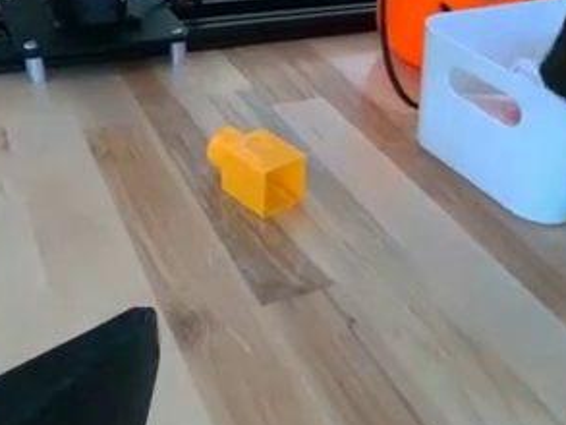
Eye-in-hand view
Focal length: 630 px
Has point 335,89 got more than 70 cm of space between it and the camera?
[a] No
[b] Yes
[a] No
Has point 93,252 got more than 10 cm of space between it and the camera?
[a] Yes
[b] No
[a] Yes
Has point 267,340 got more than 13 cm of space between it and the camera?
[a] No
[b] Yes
[b] Yes
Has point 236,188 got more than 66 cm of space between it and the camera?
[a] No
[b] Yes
[a] No
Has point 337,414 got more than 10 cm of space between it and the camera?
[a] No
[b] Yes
[b] Yes
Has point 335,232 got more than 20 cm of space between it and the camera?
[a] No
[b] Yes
[b] Yes
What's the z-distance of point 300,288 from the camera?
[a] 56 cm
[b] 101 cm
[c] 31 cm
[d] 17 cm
[c] 31 cm
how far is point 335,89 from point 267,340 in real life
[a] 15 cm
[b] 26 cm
[b] 26 cm
